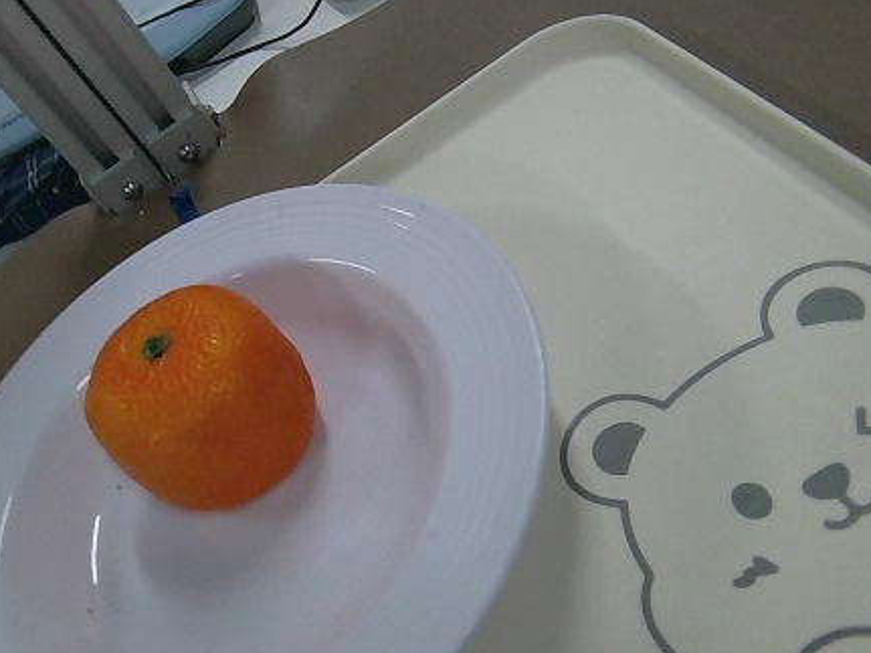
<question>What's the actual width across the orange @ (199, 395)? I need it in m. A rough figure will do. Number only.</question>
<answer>0.07</answer>
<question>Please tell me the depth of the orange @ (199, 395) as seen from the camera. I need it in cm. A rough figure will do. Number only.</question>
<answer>29</answer>
